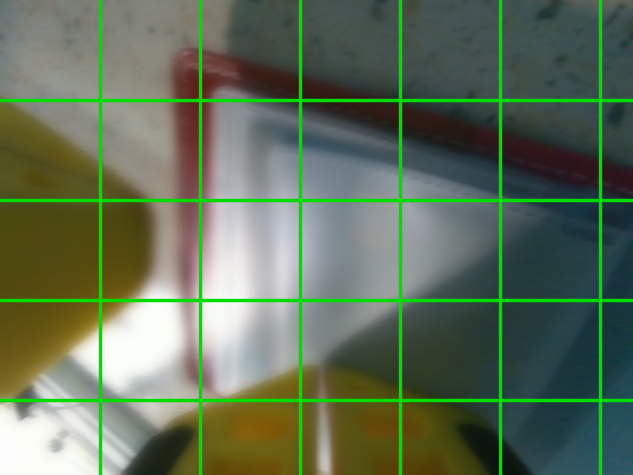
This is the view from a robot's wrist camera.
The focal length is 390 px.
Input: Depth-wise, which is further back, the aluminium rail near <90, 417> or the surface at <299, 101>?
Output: Farther: the aluminium rail near <90, 417>
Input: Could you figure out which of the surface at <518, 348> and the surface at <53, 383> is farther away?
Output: The surface at <53, 383> is the farther one.
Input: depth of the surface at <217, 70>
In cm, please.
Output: Somewhere near 7.8cm.
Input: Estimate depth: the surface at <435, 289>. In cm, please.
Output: That's 6.7cm.
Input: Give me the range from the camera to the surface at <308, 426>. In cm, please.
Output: Around 6.4cm.
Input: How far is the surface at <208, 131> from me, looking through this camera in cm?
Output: Looks like 8.5cm.
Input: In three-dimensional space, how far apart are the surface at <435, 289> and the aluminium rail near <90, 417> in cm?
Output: ~23.3cm
